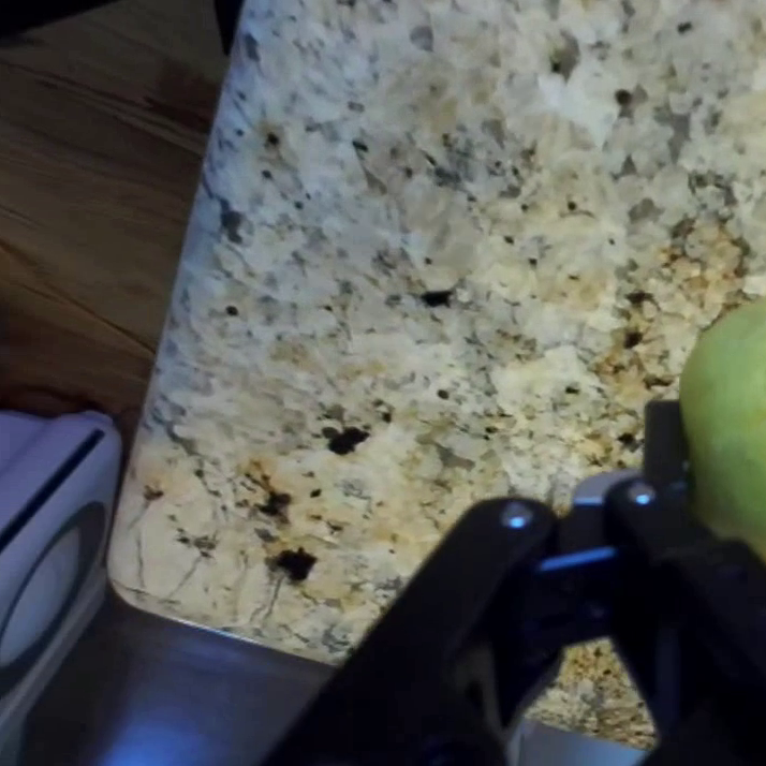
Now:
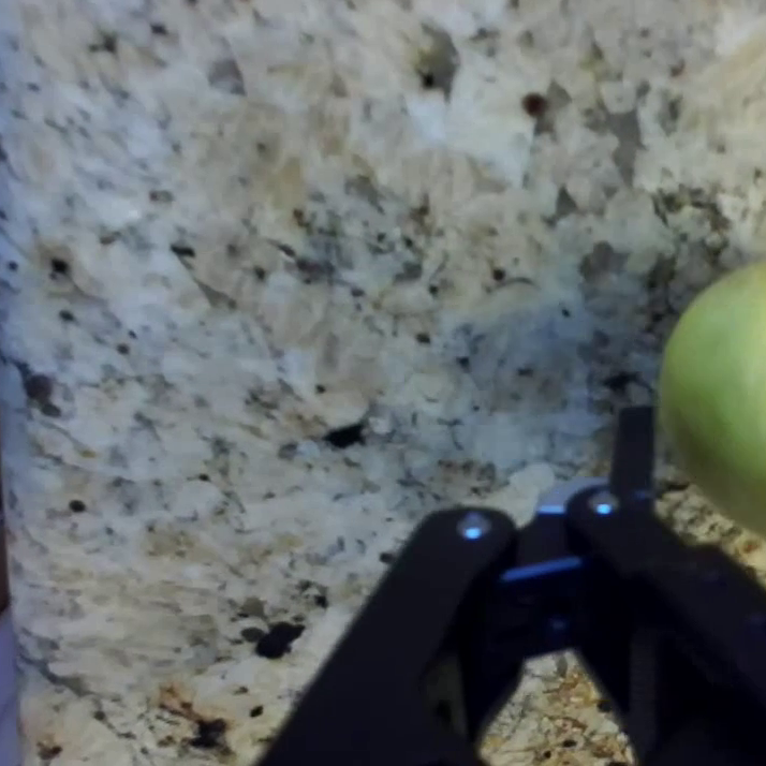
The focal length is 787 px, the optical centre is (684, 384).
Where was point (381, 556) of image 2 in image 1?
[439, 392]
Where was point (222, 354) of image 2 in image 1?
[367, 223]
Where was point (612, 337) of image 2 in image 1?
[640, 265]
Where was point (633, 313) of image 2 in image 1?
[658, 251]
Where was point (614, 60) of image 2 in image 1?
[682, 79]
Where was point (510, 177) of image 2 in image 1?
[595, 141]
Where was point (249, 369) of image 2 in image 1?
[382, 237]
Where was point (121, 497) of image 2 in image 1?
[266, 310]
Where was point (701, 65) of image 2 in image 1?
[739, 94]
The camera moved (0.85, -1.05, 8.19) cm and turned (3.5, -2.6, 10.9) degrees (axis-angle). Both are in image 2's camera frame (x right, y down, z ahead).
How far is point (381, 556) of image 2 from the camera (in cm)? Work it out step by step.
Match in image 1: (439, 392)
Lens distortion: small
Corrected for the turn = (439, 392) rotated by (-3.5, 2.6, -10.9) degrees = (487, 482)
Shift in x = 487 - 381 = 106 px
Pixels from centre = 487 - 684 = -197 px
Depth = (focal length * move right - pixels from centre * move ahead) / shift = (787 * 0.85 - (-197) * 8.19) / 106 = (668.95 - (-1613.43)) / 106 = 2282.38 / 106 = 21.5 cm
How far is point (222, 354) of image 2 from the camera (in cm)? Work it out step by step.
Match in image 1: (367, 223)
Lens distortion: small
Corrected for the turn = (367, 223) rotated by (-3.5, 2.6, -10.9) degrees = (391, 332)
Shift in x = 391 - 222 = 169 px
Pixels from centre = 391 - 684 = -293 px
Depth = (focal length * move right - pixels from centre * move ahead) / shift = (787 * 0.85 - (-293) * 8.19) / 169 = (668.95 - (-2399.67)) / 169 = 3068.62 / 169 = 18.2 cm
